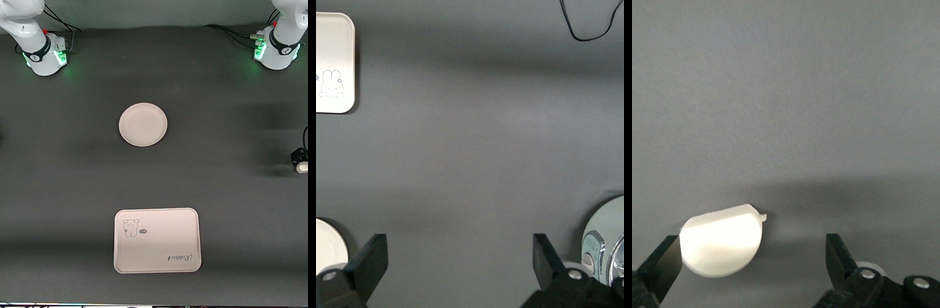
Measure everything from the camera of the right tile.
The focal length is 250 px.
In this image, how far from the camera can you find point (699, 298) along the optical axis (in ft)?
0.71

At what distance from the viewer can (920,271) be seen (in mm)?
231

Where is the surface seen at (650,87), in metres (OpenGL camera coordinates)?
(-0.118, 0.058, -0.208)

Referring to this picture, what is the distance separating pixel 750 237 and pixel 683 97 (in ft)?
0.43

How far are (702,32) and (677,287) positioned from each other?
0.23 m

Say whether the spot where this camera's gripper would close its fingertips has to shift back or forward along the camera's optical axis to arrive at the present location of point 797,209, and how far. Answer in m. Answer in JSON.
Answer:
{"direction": "forward", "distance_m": 0.058}

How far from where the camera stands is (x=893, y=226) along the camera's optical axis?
0.748ft

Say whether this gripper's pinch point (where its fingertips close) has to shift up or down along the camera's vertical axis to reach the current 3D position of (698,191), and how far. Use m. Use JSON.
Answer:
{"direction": "up", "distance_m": 0.032}

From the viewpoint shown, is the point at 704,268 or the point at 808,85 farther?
the point at 808,85

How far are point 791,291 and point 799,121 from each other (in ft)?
0.50

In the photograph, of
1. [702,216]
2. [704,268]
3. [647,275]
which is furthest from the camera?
[702,216]

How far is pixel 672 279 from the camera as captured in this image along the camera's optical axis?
0.13 metres

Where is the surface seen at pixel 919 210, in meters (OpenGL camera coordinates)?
(0.119, -0.050, -0.229)

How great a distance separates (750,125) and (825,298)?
15.7 centimetres

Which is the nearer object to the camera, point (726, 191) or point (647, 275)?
point (647, 275)

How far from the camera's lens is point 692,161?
0.21 m

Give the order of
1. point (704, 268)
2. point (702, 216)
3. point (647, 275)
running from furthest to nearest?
1. point (702, 216)
2. point (704, 268)
3. point (647, 275)

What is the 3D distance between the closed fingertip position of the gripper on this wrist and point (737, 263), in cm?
3.3

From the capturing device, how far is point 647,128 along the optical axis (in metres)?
0.21

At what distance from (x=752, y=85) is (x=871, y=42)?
0.11m

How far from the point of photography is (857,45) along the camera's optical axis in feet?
0.72

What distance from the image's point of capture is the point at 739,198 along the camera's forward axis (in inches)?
8.53

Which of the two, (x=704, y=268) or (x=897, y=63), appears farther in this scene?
(x=897, y=63)

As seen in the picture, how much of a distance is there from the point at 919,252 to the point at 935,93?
142mm

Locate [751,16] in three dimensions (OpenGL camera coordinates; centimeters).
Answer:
(-3.0, 11.8, -21.2)

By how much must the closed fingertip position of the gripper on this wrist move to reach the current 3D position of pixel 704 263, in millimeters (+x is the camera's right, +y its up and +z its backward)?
(-39, -16, -14)

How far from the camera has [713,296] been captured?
8.59 inches
